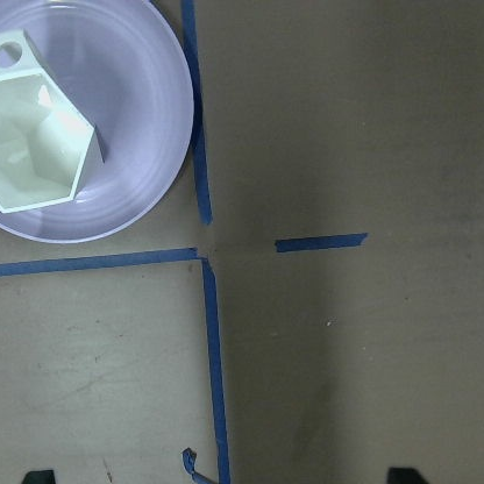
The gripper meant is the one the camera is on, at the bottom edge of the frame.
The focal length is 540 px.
You're trying to reach the plate at pixel column 146, row 129. Move left or right? Reply in plain English.

left

how far in front of the tool tip is the plate at pixel column 146, row 129, along the approach
Reply in plain English.

The plate at pixel column 146, row 129: 28.0 centimeters.

In the camera on the hand, the plate at pixel column 146, row 129 is how much up or down from the gripper center line? Reply in plain English.

Go 14.6 centimeters up.

